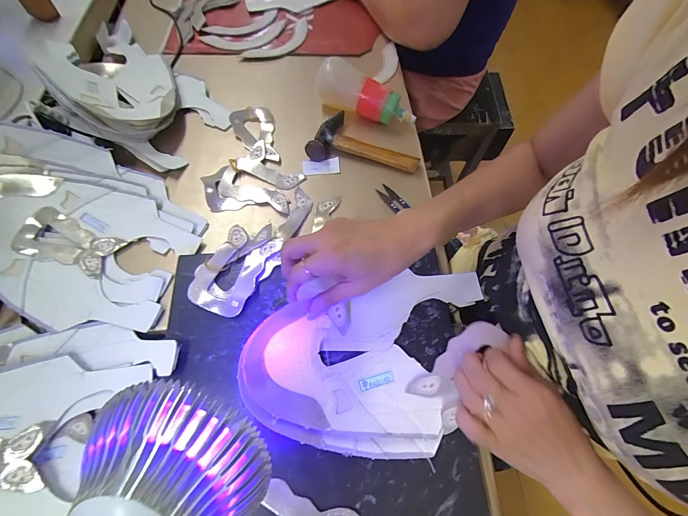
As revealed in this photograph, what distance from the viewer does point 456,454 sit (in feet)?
0.960

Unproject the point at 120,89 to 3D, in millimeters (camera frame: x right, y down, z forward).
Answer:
(-350, -263, 485)

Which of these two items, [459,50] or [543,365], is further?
[459,50]

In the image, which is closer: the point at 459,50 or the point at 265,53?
the point at 265,53

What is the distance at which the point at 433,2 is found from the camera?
47.5cm

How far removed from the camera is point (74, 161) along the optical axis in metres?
0.397

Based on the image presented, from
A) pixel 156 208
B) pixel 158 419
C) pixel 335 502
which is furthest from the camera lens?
pixel 156 208

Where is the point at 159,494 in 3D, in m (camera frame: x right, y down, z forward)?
(-0.072, 0.093, 0.122)

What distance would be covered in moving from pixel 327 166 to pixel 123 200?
273mm

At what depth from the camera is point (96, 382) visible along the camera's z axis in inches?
12.67

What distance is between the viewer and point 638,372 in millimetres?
172

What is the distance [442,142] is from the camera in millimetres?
870

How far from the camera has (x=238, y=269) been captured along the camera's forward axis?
357mm

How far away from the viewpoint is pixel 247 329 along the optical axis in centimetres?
33.2

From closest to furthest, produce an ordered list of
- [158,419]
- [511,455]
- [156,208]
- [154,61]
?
[158,419] < [511,455] < [156,208] < [154,61]

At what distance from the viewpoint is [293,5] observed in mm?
614

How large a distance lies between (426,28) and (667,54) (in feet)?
1.335

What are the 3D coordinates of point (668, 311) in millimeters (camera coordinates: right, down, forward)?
(171, 28, 163)

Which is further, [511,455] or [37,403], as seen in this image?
[37,403]

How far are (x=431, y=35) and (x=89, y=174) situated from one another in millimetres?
539

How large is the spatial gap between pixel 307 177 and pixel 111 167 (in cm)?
25.8

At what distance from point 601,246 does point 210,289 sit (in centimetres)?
34.6

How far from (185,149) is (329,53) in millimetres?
320
